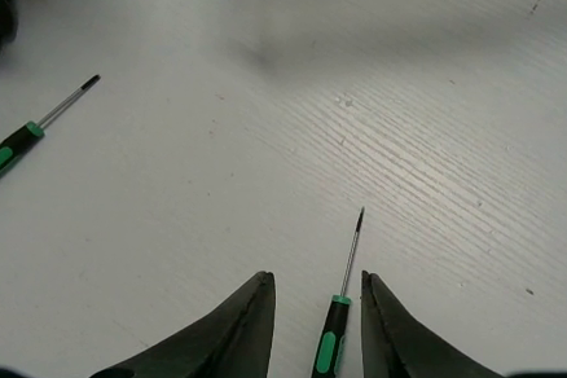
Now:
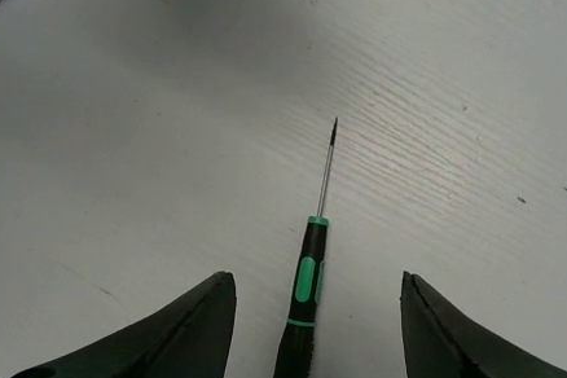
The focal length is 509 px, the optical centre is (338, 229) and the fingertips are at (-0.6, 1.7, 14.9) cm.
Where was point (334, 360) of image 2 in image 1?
out of view
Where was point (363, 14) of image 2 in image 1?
[391, 116]
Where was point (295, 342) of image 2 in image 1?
out of view
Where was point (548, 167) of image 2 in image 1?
[556, 262]
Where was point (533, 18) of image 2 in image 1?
[547, 126]
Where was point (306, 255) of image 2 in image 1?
[328, 330]
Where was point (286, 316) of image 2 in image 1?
out of view
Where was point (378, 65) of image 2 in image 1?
[403, 161]
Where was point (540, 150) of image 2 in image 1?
[549, 246]
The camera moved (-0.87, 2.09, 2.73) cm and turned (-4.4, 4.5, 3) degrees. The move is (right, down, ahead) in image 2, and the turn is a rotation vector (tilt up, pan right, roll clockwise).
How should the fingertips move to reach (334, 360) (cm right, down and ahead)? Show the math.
In image 1: out of view, so can't triangulate
Depth ≈ 24.4 cm
Right of the camera = (x - centre x) · depth / focal length = (334 - 338) · 24.4 / 509 = -0.2 cm
Down from the camera = (y - centre y) · depth / focal length = (360 - 229) · 24.4 / 509 = 6.3 cm
Offset = (right, down, depth) - fingertips = (-0.2, 6.3, 24.4) - (-0.6, 1.7, 14.9) = (0.4, 4.6, 9.5) cm
Would closing now pinch that exact spot? no
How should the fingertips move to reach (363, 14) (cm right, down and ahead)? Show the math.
In image 1: (391, 116)
Lens distortion: small
Corrected for the turn = (391, 116) rotated by (4.4, -4.5, -3) degrees = (344, 73)
Parallax in y = 73 - 14 = 59 px
Pixels from centre = 73 - 229 = -156 px
Depth = (focal length · move down - pixels from centre · move ahead) / parallax = (509 · 2.09 - (-156) · 2.73) / 59 = (1063.81 - (-425.88)) / 59 = 1489.69 / 59 = 25.2 cm
Right of the camera = (x - centre x) · depth / focal length = (363 - 338) · 25.2 / 509 = 1.2 cm
Down from the camera = (y - centre y) · depth / focal length = (14 - 229) · 25.2 / 509 = -10.6 cm
Offset = (right, down, depth) - fingertips = (1.2, -10.6, 25.2) - (-0.6, 1.7, 14.9) = (1.8, -12.3, 10.3) cm
Would closing now pinch that exact spot? no
